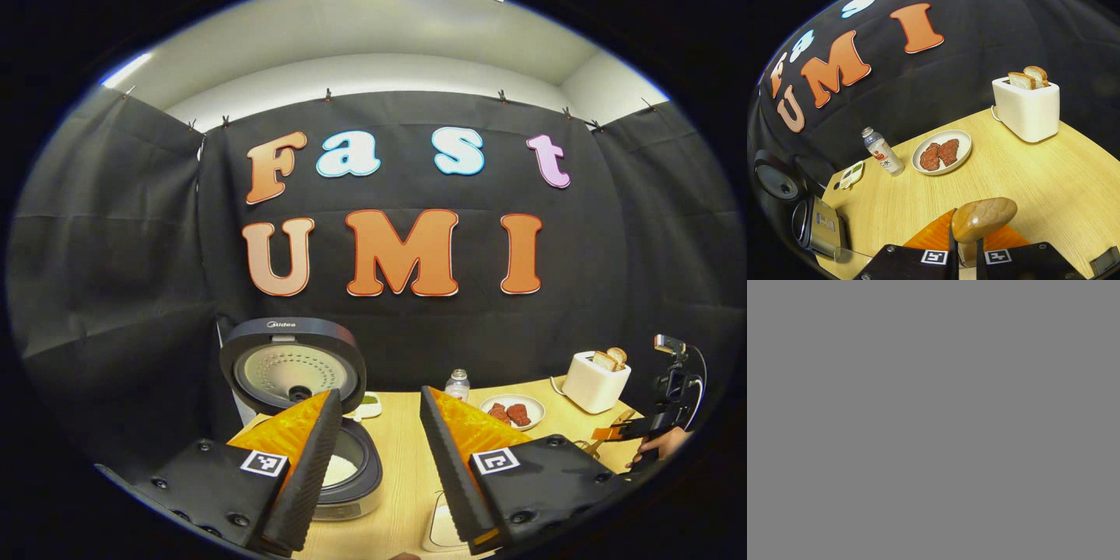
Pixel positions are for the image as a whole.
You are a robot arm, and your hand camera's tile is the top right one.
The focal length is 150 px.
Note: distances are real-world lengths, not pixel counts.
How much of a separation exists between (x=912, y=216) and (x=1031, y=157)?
1.111ft

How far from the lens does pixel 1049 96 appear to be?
24.7cm

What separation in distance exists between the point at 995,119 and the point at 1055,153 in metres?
0.28

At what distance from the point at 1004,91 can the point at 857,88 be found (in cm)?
56.6

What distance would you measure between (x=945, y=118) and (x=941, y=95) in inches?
4.79

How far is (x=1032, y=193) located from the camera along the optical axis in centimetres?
23.1

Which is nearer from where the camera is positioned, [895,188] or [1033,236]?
[1033,236]

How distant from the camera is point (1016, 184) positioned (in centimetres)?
27.0

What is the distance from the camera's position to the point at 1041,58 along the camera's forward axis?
1.534ft

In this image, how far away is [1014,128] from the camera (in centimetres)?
37.7

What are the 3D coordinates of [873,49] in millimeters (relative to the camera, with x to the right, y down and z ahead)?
(-268, -406, 462)

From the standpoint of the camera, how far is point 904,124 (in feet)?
2.18

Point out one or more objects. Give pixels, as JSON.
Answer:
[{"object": "wooden spoon", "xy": [983, 218]}]

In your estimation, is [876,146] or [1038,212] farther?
[876,146]

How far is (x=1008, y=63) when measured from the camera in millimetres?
508

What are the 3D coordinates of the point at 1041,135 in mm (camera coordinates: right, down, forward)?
(270, -14, 309)

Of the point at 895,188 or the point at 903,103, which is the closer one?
the point at 895,188

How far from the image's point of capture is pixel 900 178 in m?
0.47
